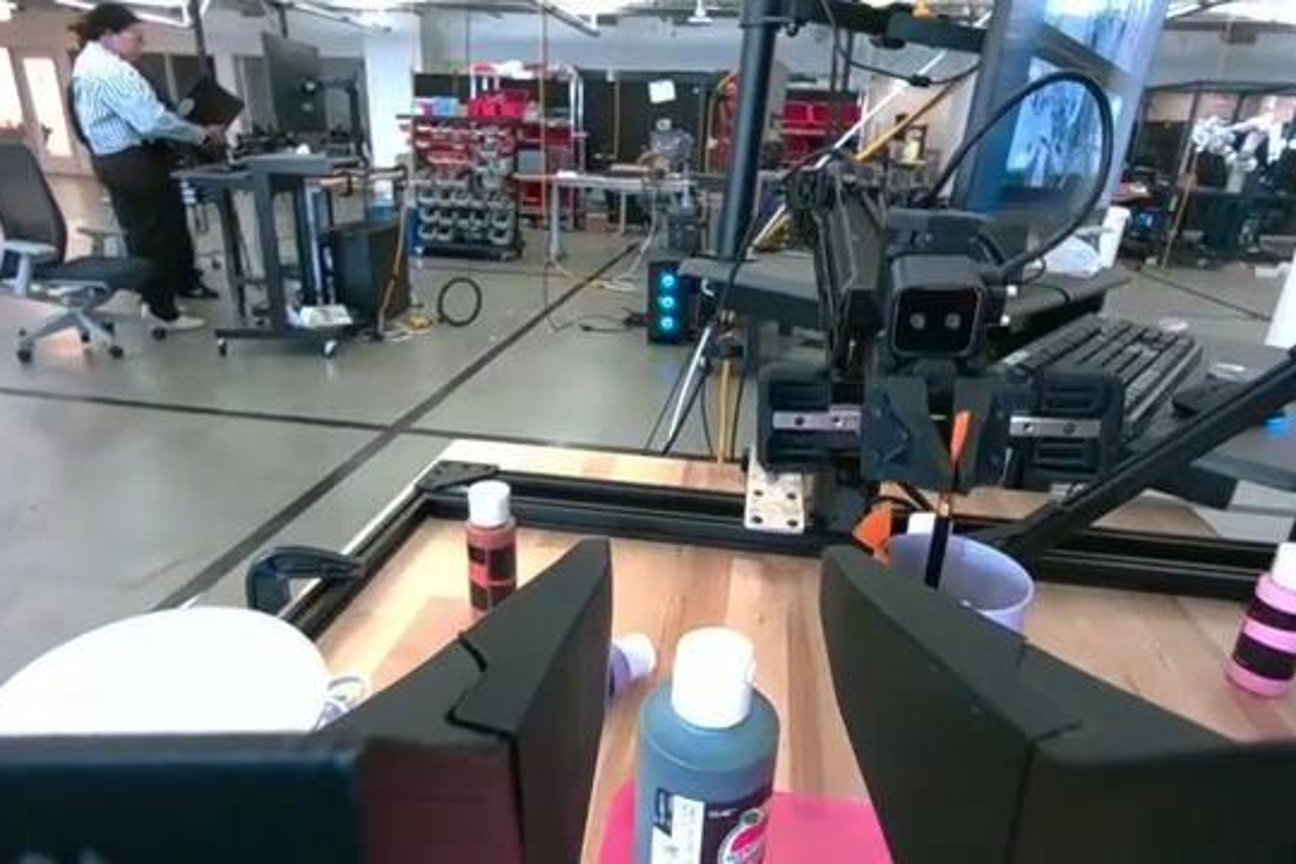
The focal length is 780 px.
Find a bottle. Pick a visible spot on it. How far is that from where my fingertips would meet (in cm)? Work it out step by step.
Where the fingertips would meet: at (719, 575), depth: about 11.0 cm
Bottle: at (706, 740), depth: about 25.7 cm
Ahead = object depth - fingertip depth = 25.7 - 11.0 = 14.7 cm
Right of the fingertips: about 0.9 cm
Down from the fingertips: about 8.1 cm
Total distance = sqrt(ahead^2 + right^2 + down^2) = sqrt(14.7^2 + 0.9^2 + 8.1^2) = 16.8 cm
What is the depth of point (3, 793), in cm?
3.6
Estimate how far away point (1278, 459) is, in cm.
69.0
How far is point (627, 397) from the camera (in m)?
3.559
